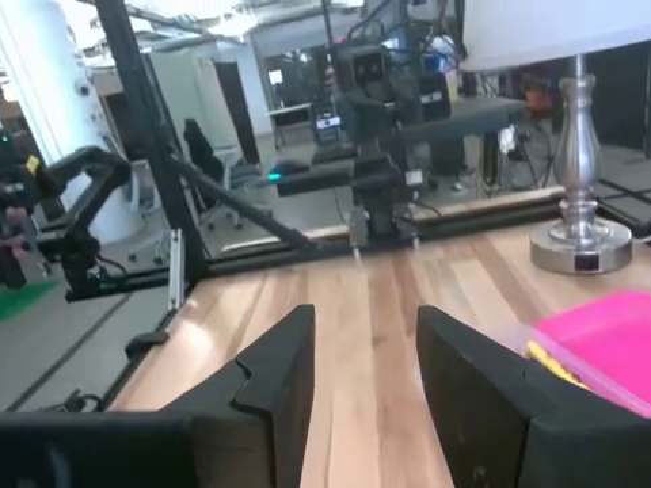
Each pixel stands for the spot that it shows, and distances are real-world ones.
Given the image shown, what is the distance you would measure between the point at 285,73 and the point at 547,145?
265.0cm

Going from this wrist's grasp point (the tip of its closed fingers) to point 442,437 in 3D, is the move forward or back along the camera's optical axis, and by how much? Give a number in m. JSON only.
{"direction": "back", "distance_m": 0.021}

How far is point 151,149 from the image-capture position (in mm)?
748

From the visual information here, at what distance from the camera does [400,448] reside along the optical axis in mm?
379

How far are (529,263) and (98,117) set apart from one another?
162.28 inches

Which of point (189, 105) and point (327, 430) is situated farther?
point (189, 105)

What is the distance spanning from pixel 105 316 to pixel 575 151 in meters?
3.044

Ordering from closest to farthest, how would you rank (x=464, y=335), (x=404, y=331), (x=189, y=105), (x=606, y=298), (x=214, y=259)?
(x=464, y=335)
(x=606, y=298)
(x=404, y=331)
(x=214, y=259)
(x=189, y=105)

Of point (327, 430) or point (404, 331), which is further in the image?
point (404, 331)

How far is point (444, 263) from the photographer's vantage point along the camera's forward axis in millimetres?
698

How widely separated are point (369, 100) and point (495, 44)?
0.511 feet

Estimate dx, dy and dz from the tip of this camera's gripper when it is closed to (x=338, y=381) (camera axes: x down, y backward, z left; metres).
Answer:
(0.131, -0.372, -0.004)

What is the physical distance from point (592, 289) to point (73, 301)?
0.900 meters

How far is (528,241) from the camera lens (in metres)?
0.707

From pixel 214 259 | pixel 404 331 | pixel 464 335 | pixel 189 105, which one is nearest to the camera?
pixel 464 335

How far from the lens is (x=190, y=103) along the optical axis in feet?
13.608

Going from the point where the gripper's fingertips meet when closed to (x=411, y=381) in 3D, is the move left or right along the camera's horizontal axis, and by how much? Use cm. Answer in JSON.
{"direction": "right", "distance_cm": 7.9}

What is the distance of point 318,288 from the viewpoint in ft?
2.340

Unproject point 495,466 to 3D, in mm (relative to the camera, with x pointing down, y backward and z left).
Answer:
(34, -67, -26)

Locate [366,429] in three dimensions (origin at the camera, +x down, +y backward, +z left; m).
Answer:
(0.173, -0.409, -0.039)

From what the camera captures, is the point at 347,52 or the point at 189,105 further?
the point at 189,105

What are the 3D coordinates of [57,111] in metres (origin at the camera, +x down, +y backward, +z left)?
(-1.112, -3.691, 2.253)

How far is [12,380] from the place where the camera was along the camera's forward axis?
2.383 metres

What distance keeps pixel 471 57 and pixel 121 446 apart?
0.605 m

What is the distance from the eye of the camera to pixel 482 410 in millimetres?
71

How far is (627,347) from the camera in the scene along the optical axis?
0.428 meters

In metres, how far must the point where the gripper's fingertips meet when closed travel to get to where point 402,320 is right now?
0.476
